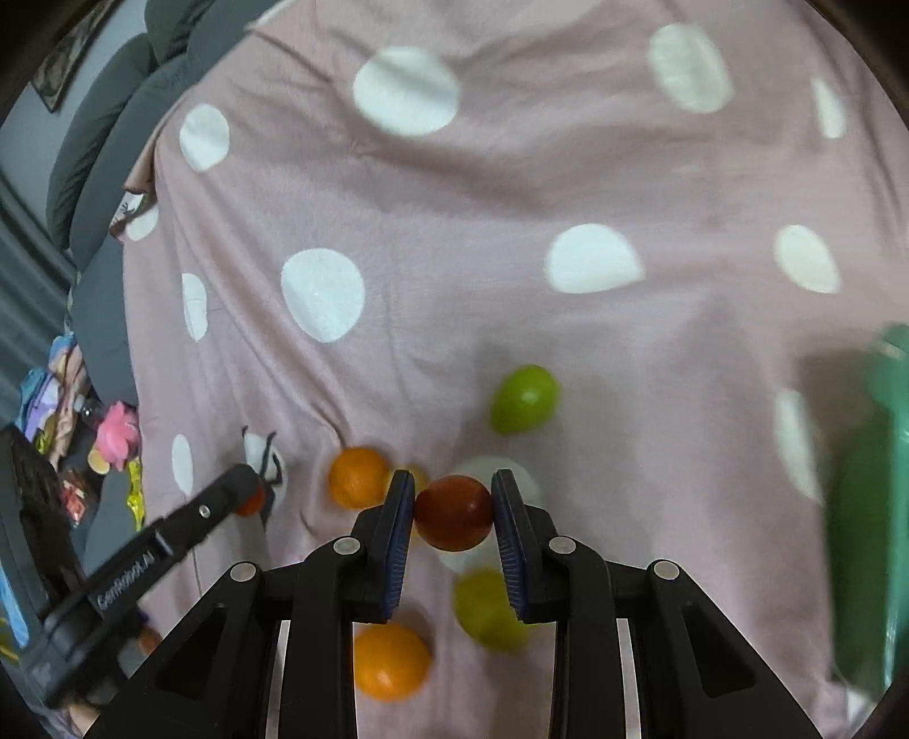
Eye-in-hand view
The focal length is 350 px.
> Depth estimate for the green fruit at (524, 399), please. I need it in m. Number only.
0.187
> To pick up the green fruit at (524, 399), how wide is it across? I need it in m. Number only.
0.046
> Give me the depth of the yellow-green fruit at (483, 609). I need it in m. Number only.
0.134
